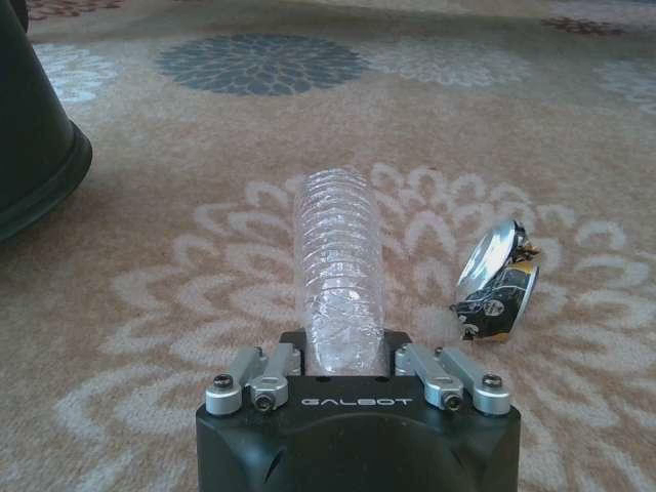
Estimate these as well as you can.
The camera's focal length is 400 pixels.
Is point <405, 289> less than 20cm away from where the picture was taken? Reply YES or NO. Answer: NO
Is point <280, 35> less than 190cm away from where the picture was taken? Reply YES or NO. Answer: YES
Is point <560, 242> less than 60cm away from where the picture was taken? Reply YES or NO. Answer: YES
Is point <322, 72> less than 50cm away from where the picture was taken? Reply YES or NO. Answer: NO
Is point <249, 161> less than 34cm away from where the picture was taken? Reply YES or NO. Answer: NO
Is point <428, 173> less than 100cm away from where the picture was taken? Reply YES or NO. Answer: YES
